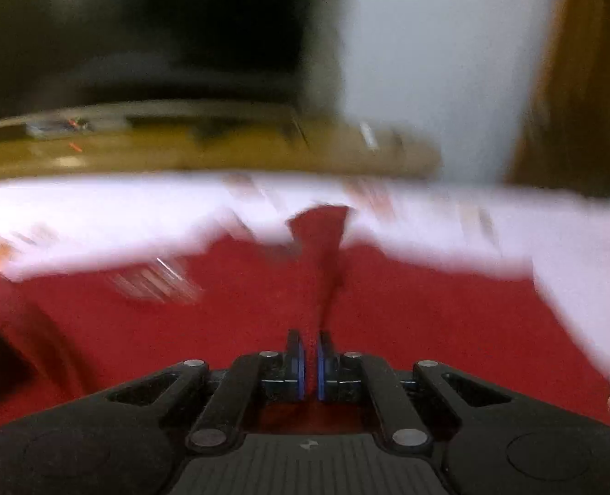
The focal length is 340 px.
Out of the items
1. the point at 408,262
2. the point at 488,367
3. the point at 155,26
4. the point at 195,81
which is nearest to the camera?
the point at 488,367

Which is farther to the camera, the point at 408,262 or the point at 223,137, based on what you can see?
the point at 223,137

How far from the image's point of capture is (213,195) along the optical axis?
338 millimetres

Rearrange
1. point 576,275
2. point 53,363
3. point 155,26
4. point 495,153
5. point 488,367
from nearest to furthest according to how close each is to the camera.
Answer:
point 53,363 → point 488,367 → point 576,275 → point 155,26 → point 495,153

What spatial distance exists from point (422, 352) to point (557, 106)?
1.41m

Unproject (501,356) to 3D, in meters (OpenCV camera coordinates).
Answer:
(0.140, 0.077, 0.204)

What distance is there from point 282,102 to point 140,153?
1.127ft

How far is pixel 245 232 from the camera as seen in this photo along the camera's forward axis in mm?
288

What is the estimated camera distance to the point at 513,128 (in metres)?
1.21

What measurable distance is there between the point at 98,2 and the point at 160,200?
1.925 ft

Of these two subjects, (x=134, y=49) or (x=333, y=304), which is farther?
(x=134, y=49)

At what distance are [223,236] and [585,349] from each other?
0.34m

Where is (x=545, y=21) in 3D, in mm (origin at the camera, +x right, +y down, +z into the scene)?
(999, -957, 917)

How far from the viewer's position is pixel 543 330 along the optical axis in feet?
0.75

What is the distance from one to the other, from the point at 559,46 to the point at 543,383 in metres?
1.38

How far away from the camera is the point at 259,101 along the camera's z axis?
73.6 centimetres

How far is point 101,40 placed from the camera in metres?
0.54

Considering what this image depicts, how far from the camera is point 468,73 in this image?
1046mm

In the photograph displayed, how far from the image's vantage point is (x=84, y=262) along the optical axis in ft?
0.71

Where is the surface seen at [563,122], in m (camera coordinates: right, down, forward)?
(1.086, -0.534, 1.056)

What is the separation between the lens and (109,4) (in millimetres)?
493

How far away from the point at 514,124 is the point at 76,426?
5.237 ft
